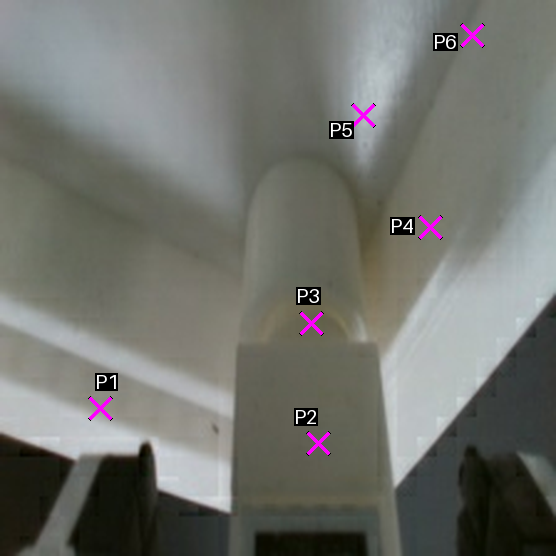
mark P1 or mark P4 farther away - mark P1
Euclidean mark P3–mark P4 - 0.031 meters
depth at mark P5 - 0.103 meters
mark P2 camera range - 0.068 meters
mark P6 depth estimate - 0.088 meters
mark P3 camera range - 0.092 meters
